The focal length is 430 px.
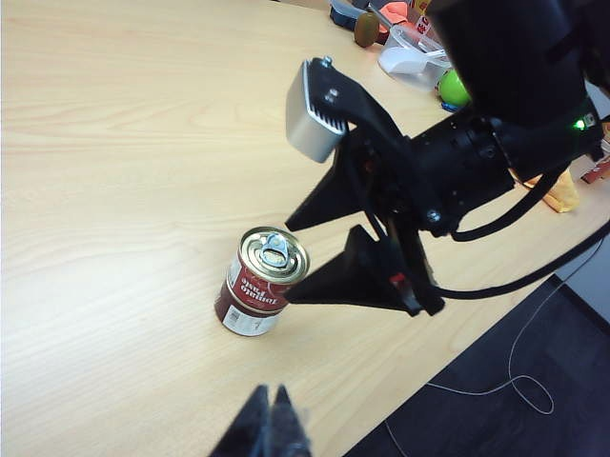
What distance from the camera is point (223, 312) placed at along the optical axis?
1.098 ft

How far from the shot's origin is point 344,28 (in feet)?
3.58

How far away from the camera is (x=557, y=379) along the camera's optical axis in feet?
5.37

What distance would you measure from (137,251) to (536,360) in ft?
5.63

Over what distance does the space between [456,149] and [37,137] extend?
0.38m

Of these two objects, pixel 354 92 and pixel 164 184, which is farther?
pixel 164 184

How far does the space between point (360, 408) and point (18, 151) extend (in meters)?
0.37

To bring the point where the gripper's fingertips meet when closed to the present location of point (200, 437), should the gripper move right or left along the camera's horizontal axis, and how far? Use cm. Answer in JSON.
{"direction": "left", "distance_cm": 6.4}

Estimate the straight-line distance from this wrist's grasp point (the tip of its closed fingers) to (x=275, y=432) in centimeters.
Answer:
1.0

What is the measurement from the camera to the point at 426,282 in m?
0.23

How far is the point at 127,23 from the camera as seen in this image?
635 mm

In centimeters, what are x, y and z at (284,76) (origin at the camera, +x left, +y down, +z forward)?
(4.9, -26.0, 73.7)

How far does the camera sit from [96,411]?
0.879 ft

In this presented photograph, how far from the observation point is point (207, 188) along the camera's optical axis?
0.46m

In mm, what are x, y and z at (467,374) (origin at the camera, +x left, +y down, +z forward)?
(-522, 491, 1470)

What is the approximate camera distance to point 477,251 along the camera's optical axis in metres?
0.59

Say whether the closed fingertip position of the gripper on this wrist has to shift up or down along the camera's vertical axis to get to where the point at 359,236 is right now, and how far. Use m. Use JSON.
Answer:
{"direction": "up", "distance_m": 0.034}

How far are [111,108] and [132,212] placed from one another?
0.16 metres

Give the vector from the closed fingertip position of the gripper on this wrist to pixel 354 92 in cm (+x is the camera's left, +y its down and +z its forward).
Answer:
(-3.1, -11.1, 13.6)

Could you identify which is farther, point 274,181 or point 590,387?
point 590,387

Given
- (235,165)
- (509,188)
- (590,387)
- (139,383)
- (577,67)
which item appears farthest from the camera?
(590,387)

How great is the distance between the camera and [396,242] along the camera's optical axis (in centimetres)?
24.4

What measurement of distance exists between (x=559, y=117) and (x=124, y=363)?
302mm

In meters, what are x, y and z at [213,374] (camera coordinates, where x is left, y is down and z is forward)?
(0.073, 0.105, 0.315)

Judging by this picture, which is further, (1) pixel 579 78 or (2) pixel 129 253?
(2) pixel 129 253

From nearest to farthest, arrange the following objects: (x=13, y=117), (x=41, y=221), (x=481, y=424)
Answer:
(x=41, y=221), (x=13, y=117), (x=481, y=424)

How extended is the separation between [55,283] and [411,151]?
0.27 m
